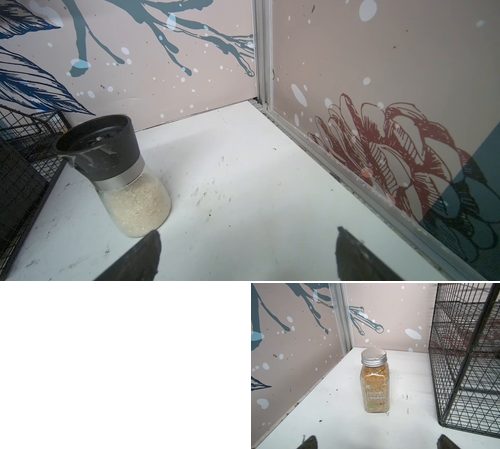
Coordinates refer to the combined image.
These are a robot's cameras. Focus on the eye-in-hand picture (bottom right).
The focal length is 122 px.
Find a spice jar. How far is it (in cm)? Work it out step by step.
Position in the image: (375, 385)
Edge pixels: (360, 380), (389, 380)
Apparent span = 389 - 360 = 29 px
Real span ≈ 4.9 cm
Distance from the camera = focal length * real span / apparent span = 122 * 4.9 / 29 = 20.6 cm
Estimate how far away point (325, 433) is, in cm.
22.0
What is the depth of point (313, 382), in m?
0.402
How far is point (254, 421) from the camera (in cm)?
25.5
